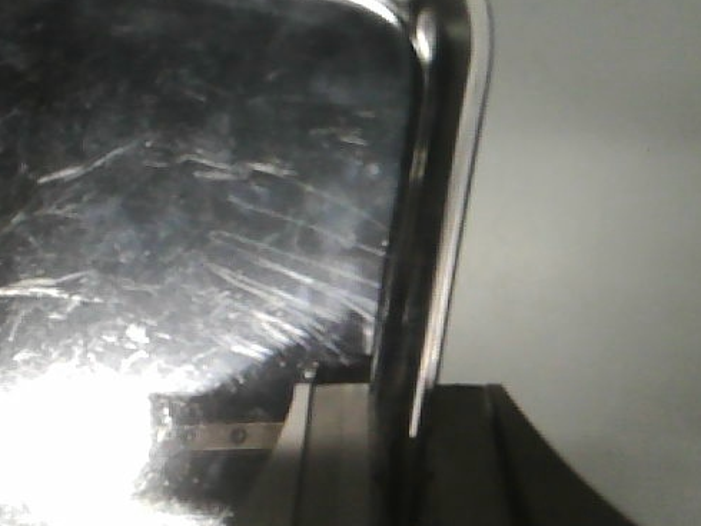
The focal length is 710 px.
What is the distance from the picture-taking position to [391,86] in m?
0.155

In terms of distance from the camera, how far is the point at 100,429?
14.1 cm

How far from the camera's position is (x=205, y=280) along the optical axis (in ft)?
0.457

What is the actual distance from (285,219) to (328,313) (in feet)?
0.067

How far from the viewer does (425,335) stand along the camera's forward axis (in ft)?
0.406

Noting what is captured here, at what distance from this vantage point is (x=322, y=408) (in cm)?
11.3

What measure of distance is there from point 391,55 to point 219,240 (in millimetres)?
56

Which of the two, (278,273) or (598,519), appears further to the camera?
(278,273)

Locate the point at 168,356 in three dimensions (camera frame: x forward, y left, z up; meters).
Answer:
(0.140, 0.035, -0.018)

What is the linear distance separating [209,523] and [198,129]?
0.082 metres

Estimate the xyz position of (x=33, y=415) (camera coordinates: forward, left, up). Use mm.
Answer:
(140, 60, -29)

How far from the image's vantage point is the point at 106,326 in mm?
140

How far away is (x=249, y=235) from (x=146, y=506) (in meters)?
0.059

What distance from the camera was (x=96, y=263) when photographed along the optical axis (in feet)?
0.462

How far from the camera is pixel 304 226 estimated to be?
139 millimetres

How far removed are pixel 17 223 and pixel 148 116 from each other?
1.30 inches

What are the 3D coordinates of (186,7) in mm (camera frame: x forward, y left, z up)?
(150, 34, 54)

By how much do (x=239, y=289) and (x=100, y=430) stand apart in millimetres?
38

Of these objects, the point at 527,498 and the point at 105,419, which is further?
the point at 105,419

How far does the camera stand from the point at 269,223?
13.9 cm

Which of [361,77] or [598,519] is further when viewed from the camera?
[361,77]
